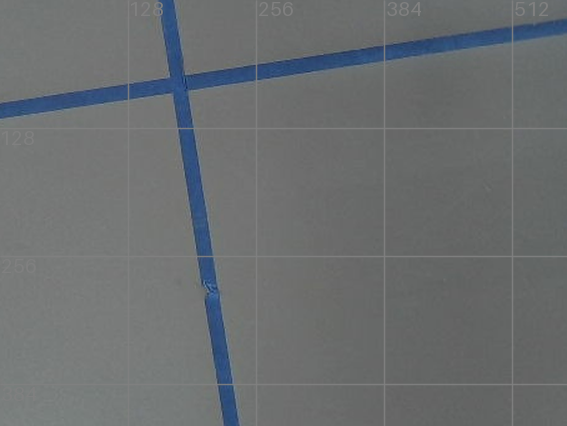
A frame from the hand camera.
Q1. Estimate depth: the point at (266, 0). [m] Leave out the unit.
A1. 0.375

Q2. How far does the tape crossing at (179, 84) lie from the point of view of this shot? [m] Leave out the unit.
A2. 0.372

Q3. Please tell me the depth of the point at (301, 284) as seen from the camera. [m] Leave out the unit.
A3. 0.382

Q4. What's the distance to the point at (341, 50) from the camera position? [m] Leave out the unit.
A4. 0.379

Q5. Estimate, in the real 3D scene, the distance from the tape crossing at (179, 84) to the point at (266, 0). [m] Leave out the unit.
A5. 0.078

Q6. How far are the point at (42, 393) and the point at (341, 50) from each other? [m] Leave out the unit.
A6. 0.297

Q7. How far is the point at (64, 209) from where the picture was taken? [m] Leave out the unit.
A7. 0.369

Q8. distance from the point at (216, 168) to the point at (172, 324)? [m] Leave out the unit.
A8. 0.105

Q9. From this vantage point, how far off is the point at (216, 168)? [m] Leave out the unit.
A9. 0.376

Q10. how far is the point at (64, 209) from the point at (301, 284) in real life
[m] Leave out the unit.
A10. 0.162

